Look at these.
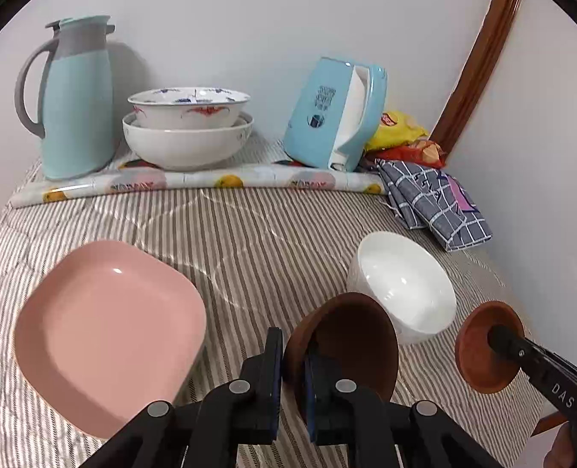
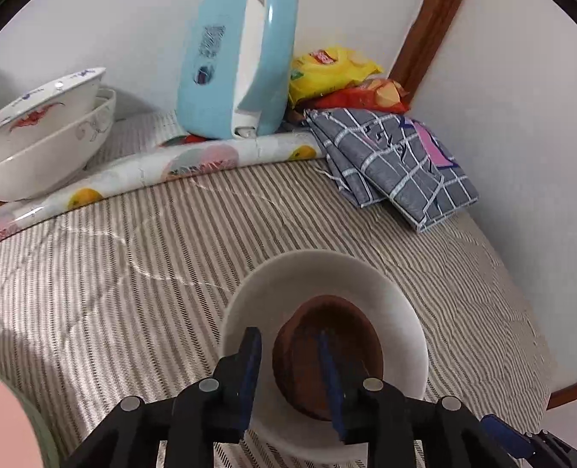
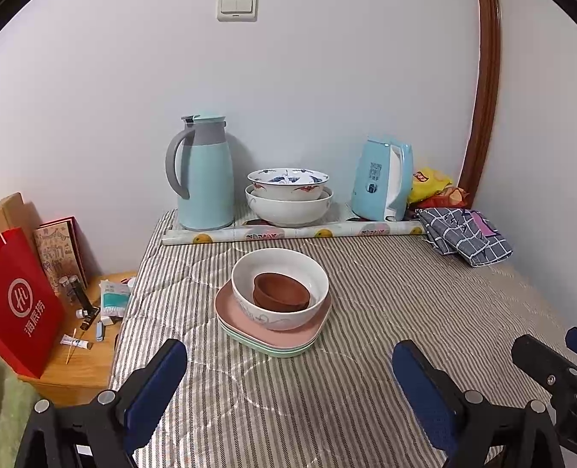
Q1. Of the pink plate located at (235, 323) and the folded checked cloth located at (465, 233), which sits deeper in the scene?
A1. The folded checked cloth.

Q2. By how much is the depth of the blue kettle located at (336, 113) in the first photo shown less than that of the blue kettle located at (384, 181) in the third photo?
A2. 199 mm.

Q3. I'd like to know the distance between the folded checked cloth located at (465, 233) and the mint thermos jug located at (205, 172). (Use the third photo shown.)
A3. 627 mm.

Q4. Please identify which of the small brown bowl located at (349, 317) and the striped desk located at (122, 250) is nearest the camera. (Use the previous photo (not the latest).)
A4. The small brown bowl.

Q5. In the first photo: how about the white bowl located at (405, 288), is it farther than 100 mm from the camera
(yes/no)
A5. Yes.

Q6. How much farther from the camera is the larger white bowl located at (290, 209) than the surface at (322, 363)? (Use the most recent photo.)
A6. 213 mm.

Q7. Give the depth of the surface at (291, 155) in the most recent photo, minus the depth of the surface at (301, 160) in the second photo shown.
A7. 326 mm.

